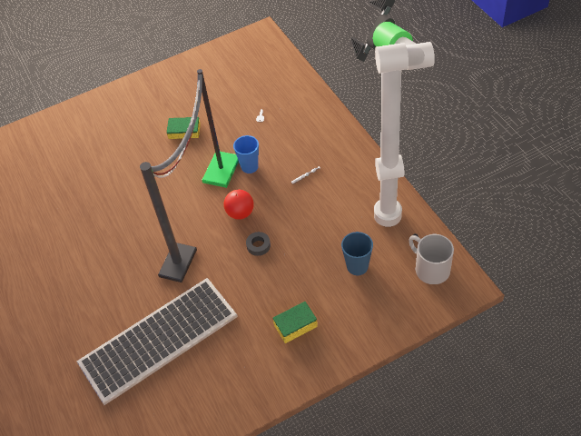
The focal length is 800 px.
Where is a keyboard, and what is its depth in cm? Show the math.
Pixel: (155, 341)
Edge pixels: (90, 383), (221, 296)
Size in the image = √((221 − 90)² + (383 − 296)²) = 157 px
True size ≈ 35.4 cm
Distance from the camera = focal length × true size / size in the image = 800 × 35.4 / 157 = 180.4 cm
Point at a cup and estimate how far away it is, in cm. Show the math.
Pixel: (247, 153)
Edge pixels: (246, 135), (246, 172)
Size in the image = 172 − 135 = 37 px
True size ≈ 9.6 cm
Distance from the camera = focal length × true size / size in the image = 800 × 9.6 / 37 = 207.6 cm
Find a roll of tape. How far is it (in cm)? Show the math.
Pixel: (260, 249)
Edge pixels: (246, 243), (270, 243)
Size in the image = 270 − 246 = 24 px
True size ≈ 5.9 cm
Distance from the camera = focal length × true size / size in the image = 800 × 5.9 / 24 = 196.7 cm
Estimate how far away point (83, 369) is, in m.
1.82
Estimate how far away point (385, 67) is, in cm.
160.6
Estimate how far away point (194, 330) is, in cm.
185.1
